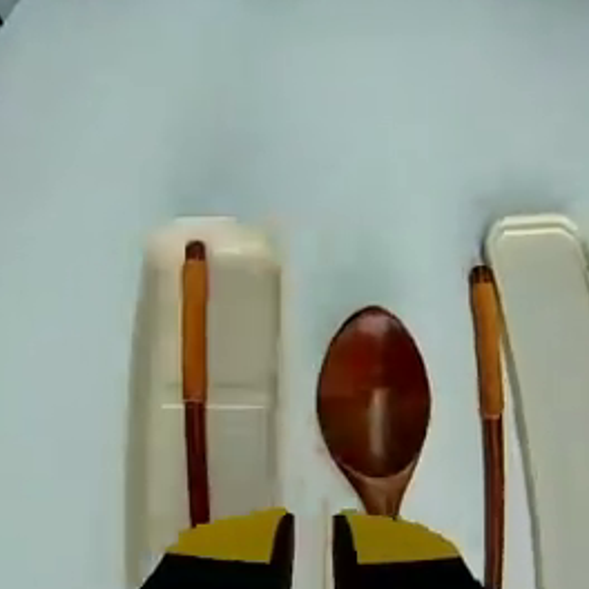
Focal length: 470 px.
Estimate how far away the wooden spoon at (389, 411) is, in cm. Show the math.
True size ≈ 3.9 cm
Edge pixels: (317, 411), (429, 411)
Size in the image = 429 − 317 = 112 px
Depth = focal length × true size ÷ size in the image = 470 × 3.9 ÷ 112 = 16.4 cm
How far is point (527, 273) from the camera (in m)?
0.190
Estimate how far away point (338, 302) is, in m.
0.182
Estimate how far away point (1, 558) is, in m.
0.136
